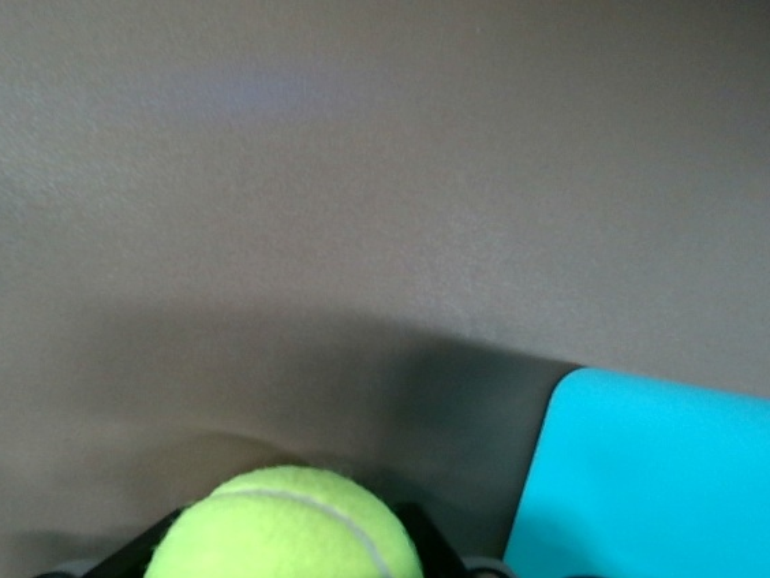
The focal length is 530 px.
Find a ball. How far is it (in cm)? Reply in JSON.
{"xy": [281, 560], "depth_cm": 10.4}
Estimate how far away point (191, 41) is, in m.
0.129
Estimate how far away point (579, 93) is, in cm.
15.8
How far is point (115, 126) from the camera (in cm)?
12.7
